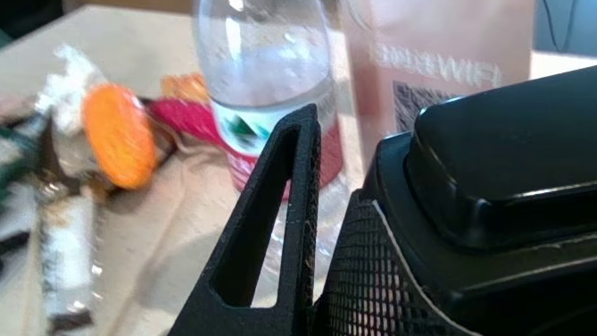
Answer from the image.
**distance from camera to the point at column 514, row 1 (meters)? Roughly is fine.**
Approximately 0.23 m.

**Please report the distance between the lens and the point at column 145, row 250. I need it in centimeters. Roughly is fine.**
Approximately 38 cm.

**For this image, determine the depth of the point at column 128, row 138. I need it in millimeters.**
Approximately 426 mm.

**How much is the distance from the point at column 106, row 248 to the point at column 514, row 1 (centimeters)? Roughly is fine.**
Approximately 29 cm.

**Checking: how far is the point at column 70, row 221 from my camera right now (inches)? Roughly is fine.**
Approximately 14 in.

